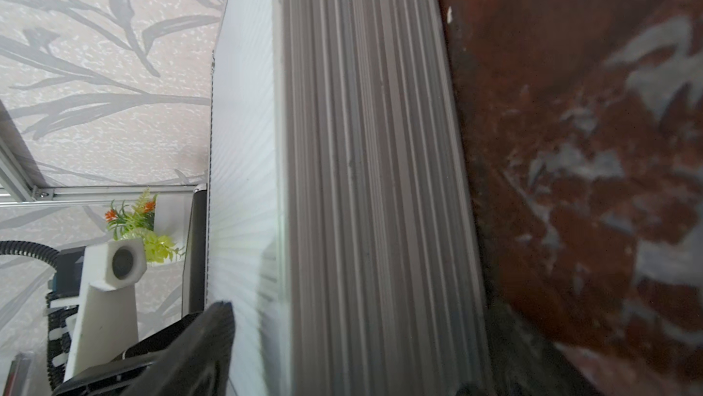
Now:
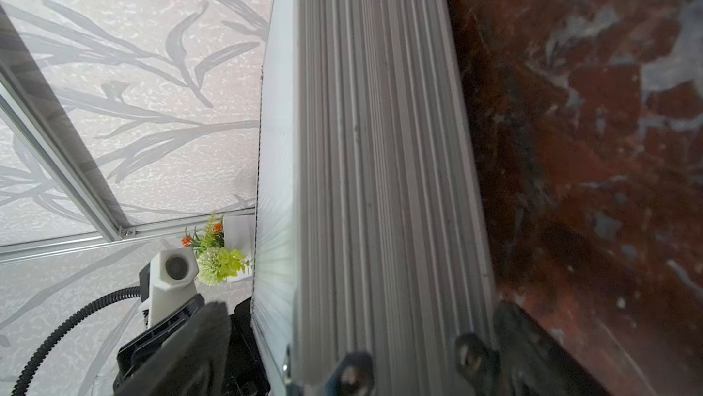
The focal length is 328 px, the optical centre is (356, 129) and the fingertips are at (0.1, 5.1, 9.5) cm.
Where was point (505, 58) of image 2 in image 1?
[481, 154]
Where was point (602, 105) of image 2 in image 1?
[584, 262]
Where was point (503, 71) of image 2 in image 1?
[477, 168]
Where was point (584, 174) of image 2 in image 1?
[550, 328]
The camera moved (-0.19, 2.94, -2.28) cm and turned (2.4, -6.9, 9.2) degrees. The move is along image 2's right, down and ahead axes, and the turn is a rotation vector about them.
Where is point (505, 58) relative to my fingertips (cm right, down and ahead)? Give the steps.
In image 1: (481, 154)
Lens distortion: small
Without the rotation = (481, 154) rotated by (-2.4, 6.9, -9.2) degrees = (533, 145)
Parallax in y = 145 - 58 = 87 px
Pixels from centre = 145 - 129 = 16 px
Depth = (focal length × move down - pixels from centre × move ahead) / parallax = (328 × 2.94 - 16 × (-2.28)) / 87 = (964.32 - (-36.48)) / 87 = 1000.8 / 87 = 11.5 cm
Right of the camera ≈ 5.2 cm
Down from the camera ≈ -2.3 cm
Offset = (right, down, depth) - fingertips = (5.2, -2.3, 11.5) - (0.1, 5.1, 9.5) = (5.1, -7.4, 2.0) cm
If I closed now, would that point be between the fingertips? no
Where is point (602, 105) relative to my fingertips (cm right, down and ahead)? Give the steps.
In image 1: (584, 262)
Lens distortion: small
Without the rotation = (584, 262) rotated by (-2.4, 6.9, -9.2) degrees = (676, 247)
Parallax in y = 247 - 105 = 142 px
Pixels from centre = 247 - 129 = 118 px
Depth = (focal length × move down - pixels from centre × move ahead) / parallax = (328 × 2.94 - 118 × (-2.28)) / 142 = (964.32 - (-269.04)) / 142 = 1233.36 / 142 = 8.7 cm
Right of the camera = (x - centre x) × depth / focal length = (602 - 356) × 8.7 / 328 = 6.5 cm
Down from the camera = (y - centre y) × depth / focal length = (105 - 129) × 8.7 / 328 = -0.6 cm
Offset = (right, down, depth) - fingertips = (6.5, -0.6, 8.7) - (0.1, 5.1, 9.5) = (6.4, -5.7, -0.8) cm
If I closed now, would that point be between the fingertips? no
